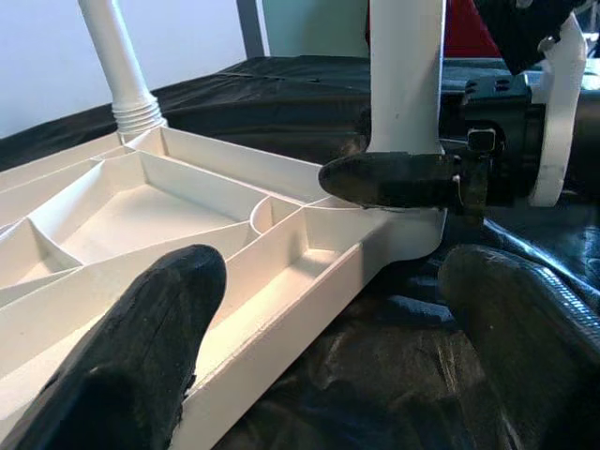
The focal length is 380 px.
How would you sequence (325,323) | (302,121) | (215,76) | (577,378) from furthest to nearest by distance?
(215,76), (302,121), (325,323), (577,378)

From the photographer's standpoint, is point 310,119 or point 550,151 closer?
point 550,151

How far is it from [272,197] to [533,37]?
15.8 cm

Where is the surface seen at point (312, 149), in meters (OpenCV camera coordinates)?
(0.009, -0.077, 0.394)

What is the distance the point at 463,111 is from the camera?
174mm

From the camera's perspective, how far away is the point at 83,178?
0.32 meters

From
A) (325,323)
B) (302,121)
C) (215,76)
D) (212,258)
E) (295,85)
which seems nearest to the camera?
(212,258)

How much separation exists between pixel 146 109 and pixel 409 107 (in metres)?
0.29

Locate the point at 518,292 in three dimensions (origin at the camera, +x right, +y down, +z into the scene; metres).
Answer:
(0.040, 0.013, 0.071)

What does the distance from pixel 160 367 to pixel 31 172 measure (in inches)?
14.88

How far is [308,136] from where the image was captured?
423 millimetres

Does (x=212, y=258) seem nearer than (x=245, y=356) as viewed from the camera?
Yes

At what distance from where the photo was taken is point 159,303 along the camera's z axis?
69 mm

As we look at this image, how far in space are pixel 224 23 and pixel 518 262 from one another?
950 mm

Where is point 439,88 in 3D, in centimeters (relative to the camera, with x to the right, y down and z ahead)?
(6.7, -6.7, 19.0)

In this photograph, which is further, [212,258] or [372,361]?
[372,361]

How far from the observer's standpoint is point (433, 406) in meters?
0.15

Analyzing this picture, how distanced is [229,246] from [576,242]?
0.21 metres

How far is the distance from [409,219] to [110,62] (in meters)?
0.33

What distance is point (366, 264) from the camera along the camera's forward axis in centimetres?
20.0

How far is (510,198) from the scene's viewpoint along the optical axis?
0.604 ft

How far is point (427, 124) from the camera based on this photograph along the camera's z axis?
194mm

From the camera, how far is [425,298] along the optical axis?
202 millimetres
